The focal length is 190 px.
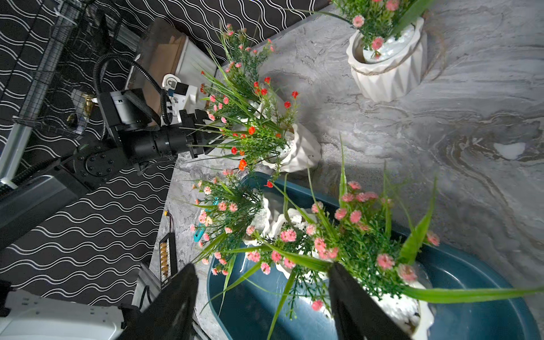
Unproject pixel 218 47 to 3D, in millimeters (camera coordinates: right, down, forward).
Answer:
(-153, -373, 637)

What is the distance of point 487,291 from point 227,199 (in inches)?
9.25

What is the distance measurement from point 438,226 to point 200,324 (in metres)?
0.494

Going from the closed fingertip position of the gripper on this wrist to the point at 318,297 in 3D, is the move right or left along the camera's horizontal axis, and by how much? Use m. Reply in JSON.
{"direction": "right", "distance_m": 0.048}

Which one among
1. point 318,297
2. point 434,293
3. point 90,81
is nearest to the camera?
point 434,293

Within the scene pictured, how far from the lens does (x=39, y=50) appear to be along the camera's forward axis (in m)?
0.512

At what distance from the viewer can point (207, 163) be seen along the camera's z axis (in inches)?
22.85

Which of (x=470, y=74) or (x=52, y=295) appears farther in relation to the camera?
(x=52, y=295)

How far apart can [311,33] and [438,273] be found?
466mm

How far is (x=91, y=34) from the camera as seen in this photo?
53.0cm

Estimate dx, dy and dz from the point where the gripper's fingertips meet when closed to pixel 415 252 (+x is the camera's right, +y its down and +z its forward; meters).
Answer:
(0.110, 0.008, 0.044)

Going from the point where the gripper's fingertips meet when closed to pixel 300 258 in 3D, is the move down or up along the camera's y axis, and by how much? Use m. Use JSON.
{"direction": "down", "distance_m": 0.025}

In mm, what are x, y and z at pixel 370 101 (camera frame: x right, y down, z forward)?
(175, -101, 315)

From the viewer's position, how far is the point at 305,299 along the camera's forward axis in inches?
12.04

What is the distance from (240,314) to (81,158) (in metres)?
0.363

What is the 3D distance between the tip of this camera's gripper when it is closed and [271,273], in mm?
294

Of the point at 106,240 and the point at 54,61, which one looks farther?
the point at 106,240

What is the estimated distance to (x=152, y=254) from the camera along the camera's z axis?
716 mm

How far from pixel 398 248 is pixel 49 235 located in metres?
0.815

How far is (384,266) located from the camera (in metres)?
0.131

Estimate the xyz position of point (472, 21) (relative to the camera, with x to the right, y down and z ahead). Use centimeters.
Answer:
(28.0, -18.1, 25.5)

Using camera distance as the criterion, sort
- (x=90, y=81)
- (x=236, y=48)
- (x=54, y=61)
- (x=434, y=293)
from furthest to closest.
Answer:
(x=90, y=81)
(x=54, y=61)
(x=236, y=48)
(x=434, y=293)

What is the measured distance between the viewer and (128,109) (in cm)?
34.4

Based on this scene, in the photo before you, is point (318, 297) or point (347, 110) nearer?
point (318, 297)

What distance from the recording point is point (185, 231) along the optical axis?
1.869 feet

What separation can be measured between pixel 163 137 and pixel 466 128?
47.3 cm

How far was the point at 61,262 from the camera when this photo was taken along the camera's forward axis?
0.546 m
